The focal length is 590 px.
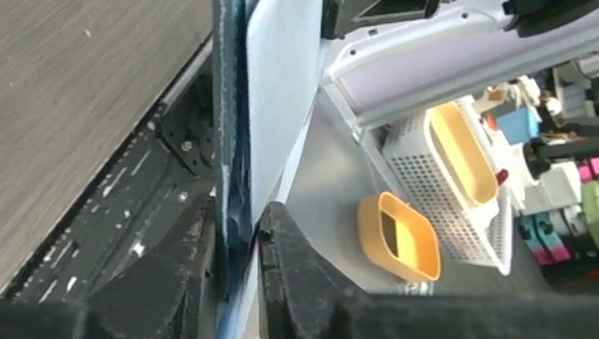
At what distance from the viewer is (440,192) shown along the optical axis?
1027mm

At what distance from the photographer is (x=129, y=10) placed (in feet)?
1.996

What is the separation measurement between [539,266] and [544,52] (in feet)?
13.931

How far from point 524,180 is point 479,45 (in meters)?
0.714

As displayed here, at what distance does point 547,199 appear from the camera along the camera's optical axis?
441.5 centimetres

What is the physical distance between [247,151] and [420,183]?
94.6cm

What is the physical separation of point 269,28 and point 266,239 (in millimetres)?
39

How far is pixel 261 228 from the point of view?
119 millimetres

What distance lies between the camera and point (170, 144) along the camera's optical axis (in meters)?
0.599

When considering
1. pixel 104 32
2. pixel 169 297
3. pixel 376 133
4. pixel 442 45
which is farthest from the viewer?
pixel 376 133

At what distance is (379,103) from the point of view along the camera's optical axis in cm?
97.6

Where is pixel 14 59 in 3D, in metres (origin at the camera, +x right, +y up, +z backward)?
(-0.240, 0.092, -0.473)

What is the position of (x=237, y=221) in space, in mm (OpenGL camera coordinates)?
(-12, -10, -117)

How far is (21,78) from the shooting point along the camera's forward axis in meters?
0.473

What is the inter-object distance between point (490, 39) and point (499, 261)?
1.426ft

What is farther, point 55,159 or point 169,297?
point 55,159

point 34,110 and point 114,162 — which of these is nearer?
point 34,110

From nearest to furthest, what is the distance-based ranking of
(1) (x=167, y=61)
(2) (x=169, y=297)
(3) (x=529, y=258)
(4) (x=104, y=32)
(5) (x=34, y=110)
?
(2) (x=169, y=297), (5) (x=34, y=110), (4) (x=104, y=32), (1) (x=167, y=61), (3) (x=529, y=258)

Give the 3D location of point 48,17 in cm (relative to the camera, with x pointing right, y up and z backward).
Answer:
(-23.0, 13.9, -51.5)

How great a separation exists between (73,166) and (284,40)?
1.386 feet

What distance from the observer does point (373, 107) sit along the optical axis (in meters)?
0.983

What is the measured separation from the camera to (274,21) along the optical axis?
4.32 inches

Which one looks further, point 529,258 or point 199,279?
point 529,258
